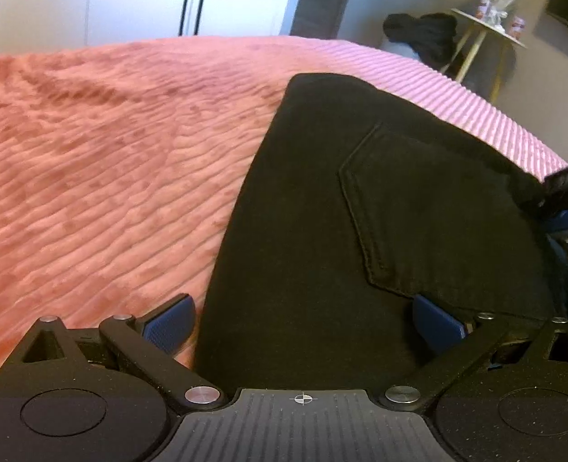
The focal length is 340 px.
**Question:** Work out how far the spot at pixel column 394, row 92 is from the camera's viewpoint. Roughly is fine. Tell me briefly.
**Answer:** 430 mm from the camera.

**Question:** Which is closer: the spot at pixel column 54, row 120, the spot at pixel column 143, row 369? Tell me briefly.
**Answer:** Going with the spot at pixel column 143, row 369.

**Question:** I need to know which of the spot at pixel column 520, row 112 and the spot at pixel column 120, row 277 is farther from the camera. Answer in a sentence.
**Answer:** The spot at pixel column 520, row 112 is the farther one.

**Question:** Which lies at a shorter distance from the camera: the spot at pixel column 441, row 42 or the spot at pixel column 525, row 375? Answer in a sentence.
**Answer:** I'd say the spot at pixel column 525, row 375.

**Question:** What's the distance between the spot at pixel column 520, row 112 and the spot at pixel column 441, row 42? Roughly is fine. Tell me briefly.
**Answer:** Just about 598 mm.

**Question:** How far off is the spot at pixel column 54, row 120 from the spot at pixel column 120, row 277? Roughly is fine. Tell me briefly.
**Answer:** Just about 179 mm.

